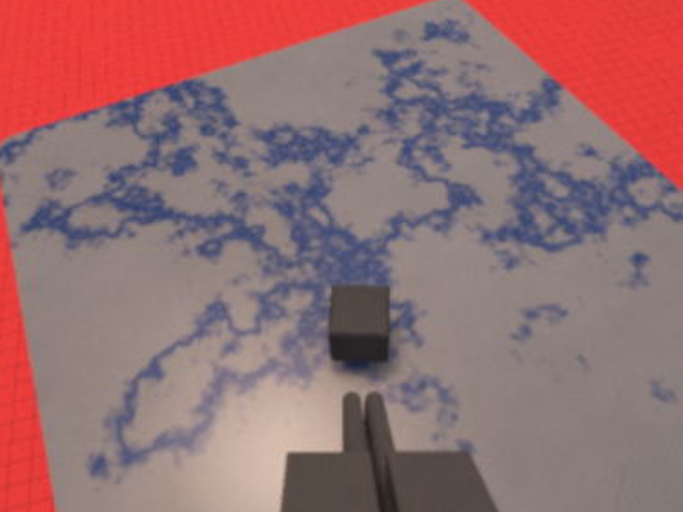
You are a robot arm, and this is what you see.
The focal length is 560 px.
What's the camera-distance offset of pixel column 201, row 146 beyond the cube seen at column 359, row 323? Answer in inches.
by 5 inches
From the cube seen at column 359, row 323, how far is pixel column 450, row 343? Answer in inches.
Around 2 inches.
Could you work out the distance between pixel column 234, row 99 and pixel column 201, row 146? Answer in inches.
About 2 inches.
